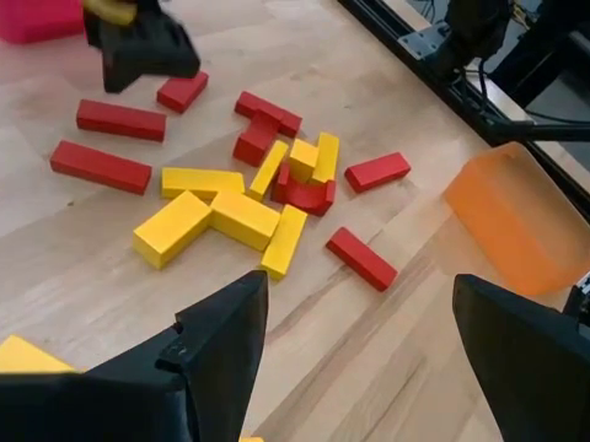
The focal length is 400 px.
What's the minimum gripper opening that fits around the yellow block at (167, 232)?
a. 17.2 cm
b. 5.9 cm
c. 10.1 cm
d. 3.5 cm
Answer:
d.
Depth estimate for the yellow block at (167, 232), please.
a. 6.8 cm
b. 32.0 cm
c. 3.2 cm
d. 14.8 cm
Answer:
b.
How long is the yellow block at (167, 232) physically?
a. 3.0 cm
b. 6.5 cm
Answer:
b.
